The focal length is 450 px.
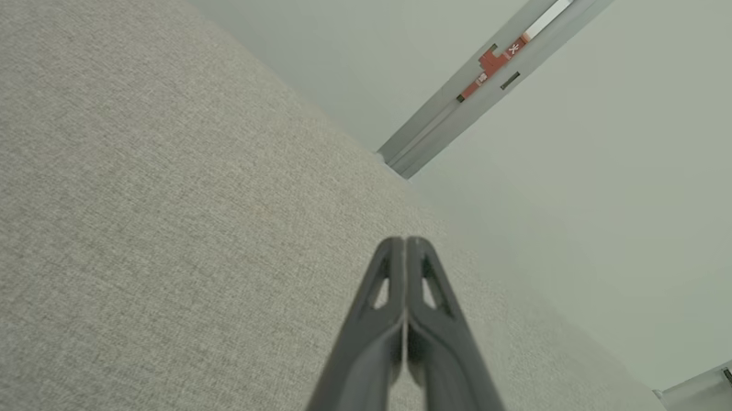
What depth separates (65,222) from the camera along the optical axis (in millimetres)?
194

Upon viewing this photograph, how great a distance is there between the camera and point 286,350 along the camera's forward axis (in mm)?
225

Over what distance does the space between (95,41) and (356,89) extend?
1.663ft

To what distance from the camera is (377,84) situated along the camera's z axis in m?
0.746

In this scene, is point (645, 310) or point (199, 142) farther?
point (645, 310)

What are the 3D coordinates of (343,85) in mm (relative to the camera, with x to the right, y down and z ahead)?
(-36, -197, 752)

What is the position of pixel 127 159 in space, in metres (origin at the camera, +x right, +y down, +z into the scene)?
(-0.122, -0.024, 0.237)

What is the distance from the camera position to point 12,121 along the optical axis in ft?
0.680

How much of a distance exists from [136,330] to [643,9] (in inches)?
29.87

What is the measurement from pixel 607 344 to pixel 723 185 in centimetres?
45.4

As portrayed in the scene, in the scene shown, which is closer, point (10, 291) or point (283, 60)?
point (10, 291)

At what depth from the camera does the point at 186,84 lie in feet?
1.023

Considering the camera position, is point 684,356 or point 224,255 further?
point 684,356

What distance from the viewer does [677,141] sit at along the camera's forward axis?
746mm

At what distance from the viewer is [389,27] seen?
0.696 meters

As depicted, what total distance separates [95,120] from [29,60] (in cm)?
4.4

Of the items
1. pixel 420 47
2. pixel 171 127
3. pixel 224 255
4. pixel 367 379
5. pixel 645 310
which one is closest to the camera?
pixel 367 379

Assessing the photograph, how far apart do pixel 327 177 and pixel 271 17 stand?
1.476 feet

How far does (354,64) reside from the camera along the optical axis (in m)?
0.732

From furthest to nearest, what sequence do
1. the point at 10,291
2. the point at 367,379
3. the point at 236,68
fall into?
the point at 236,68, the point at 10,291, the point at 367,379

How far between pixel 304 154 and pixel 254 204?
0.090 m

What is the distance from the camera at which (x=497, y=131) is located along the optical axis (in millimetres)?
763

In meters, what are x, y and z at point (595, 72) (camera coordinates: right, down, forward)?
(0.363, -0.210, 0.697)
